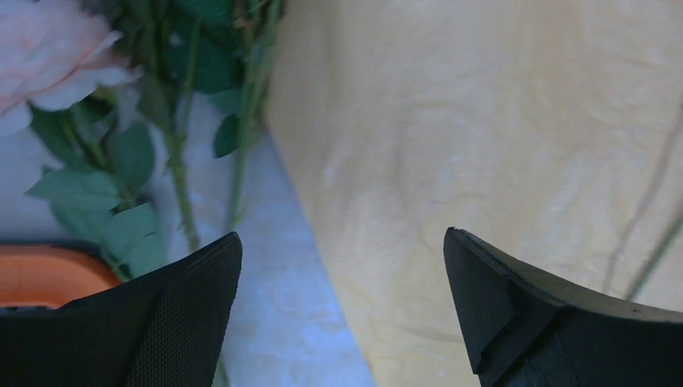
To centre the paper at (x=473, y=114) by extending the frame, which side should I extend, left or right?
right
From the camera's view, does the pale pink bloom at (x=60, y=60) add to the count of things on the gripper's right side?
no
